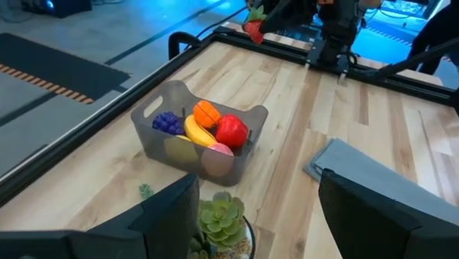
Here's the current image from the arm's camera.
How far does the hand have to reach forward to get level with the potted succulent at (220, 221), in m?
0.130 meters
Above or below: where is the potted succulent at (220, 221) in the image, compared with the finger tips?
Below
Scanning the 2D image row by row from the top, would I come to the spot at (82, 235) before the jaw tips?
No
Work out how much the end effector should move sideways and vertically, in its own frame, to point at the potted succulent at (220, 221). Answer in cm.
Left 2.7 centimeters, down 12.4 centimeters
